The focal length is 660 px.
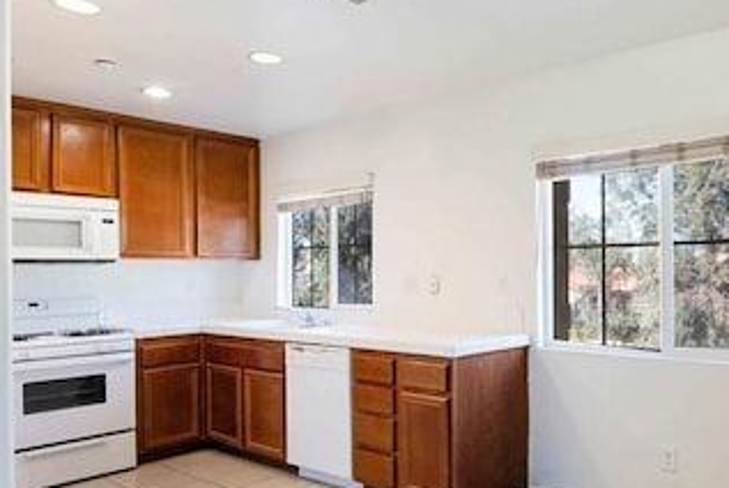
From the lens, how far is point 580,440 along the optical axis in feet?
10.9

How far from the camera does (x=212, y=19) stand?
3.11 meters

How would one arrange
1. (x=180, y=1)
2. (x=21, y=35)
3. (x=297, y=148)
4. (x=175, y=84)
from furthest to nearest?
(x=297, y=148) → (x=175, y=84) → (x=21, y=35) → (x=180, y=1)

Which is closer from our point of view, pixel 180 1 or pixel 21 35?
pixel 180 1

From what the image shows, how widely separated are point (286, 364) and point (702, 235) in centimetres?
261

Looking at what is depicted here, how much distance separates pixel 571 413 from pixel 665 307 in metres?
0.78

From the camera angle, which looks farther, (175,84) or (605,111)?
(175,84)

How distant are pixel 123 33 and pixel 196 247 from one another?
2.24 m

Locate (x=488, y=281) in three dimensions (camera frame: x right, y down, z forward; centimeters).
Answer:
(74, 22, 381)

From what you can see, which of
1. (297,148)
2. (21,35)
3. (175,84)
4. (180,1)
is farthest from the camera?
(297,148)

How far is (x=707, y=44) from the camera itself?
2825mm

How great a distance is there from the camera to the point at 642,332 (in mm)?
3148

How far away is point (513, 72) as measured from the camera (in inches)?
142

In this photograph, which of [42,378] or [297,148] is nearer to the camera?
[42,378]

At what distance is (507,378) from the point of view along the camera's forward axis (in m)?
3.48

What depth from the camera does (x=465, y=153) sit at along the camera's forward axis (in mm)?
3978

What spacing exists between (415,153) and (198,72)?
4.31 ft

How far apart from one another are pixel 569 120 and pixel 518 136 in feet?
1.13

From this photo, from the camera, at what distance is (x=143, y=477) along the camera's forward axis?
4.43 meters

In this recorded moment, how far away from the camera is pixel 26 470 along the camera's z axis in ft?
13.8

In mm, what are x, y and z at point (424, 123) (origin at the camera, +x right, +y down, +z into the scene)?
(405, -769, 4256)

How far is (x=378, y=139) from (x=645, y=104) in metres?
1.99

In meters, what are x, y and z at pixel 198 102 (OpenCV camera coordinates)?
(-1.00, -0.90, 4.60)
